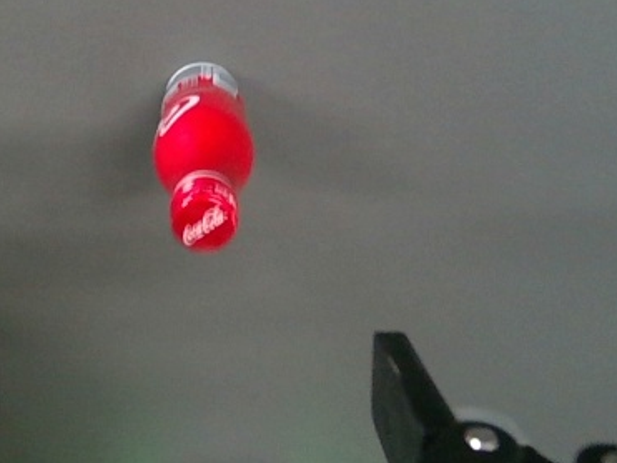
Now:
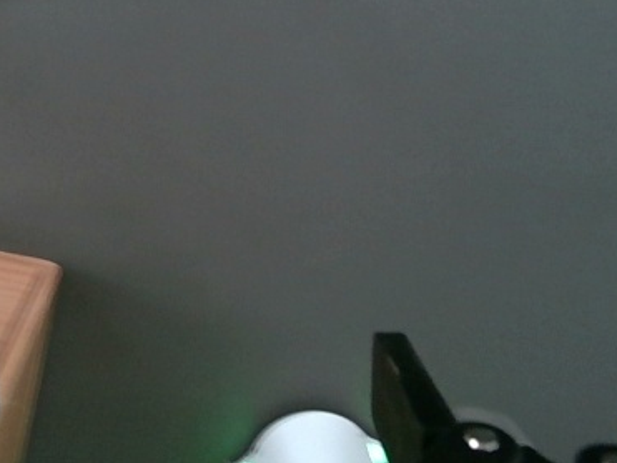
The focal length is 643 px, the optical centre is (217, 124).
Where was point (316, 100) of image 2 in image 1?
[286, 48]
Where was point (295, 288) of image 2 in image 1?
[227, 325]
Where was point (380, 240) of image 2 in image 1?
[360, 268]
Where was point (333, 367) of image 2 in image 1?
[273, 436]
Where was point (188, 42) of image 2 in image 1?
out of view
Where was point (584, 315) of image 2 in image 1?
out of view
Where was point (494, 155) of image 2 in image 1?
[546, 161]
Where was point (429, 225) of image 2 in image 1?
[436, 254]
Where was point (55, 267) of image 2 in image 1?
out of view
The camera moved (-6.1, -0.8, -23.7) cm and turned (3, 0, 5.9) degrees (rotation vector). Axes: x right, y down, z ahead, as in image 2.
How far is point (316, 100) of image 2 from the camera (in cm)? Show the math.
Same point in image 1: (286, 48)
Lens distortion: small
Without the rotation = (286, 48) rotated by (-3, 0, -5.9) degrees = (279, 75)
Shift in x = 279 - 316 = -37 px
Pixels from centre = 279 - 217 = 62 px
Depth = (focal length * move right - pixels from centre * move ahead) / shift = (643 * (-6.1) - 62 * (-23.7)) / (-37) = (-3922.3 - (-1469.4)) / (-37) = -2452.9 / (-37) = 66.3 cm
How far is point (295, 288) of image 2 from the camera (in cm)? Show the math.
Same point in image 1: (227, 325)
Lens distortion: small
Without the rotation = (227, 325) rotated by (-3, 0, -5.9) degrees = (250, 360)
Shift in y = 360 - 288 = 72 px
Pixels from centre = 360 - 124 = 236 px
Depth = (focal length * move down - pixels from centre * move ahead) / shift = (643 * (-0.8) - 236 * (-23.7)) / 72 = (-514.4 - (-5593.2)) / 72 = 5078.8 / 72 = 70.5 cm
